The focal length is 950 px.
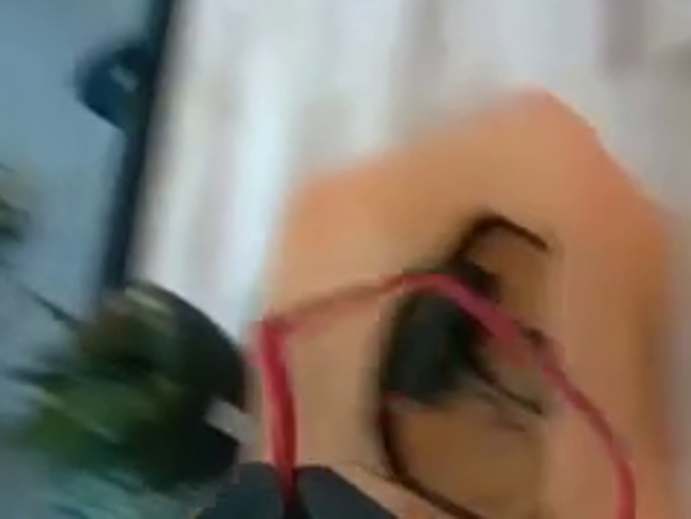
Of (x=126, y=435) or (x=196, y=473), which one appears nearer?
(x=126, y=435)

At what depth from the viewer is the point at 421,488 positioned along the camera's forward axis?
13.81 inches

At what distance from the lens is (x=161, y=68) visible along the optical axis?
63.1cm

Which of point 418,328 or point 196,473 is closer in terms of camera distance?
point 418,328

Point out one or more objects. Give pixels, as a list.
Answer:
- red band (543, 360)

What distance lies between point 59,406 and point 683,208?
238 mm

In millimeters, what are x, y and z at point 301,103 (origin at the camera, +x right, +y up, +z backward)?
(-25, 81, -507)

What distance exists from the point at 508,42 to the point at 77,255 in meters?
2.28

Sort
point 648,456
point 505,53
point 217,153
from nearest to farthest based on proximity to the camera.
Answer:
point 648,456 < point 505,53 < point 217,153

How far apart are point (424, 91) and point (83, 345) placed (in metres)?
0.19

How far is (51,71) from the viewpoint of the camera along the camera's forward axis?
307.0 centimetres

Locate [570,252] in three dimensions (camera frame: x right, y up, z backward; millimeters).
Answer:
(61, 1, -276)

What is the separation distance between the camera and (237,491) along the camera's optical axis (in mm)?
95

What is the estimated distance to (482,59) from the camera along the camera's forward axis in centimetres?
41.9

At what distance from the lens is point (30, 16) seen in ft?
11.03

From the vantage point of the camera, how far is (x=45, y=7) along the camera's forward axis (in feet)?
10.77

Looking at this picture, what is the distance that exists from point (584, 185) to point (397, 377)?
11.3 cm

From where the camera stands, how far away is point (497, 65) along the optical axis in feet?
1.35
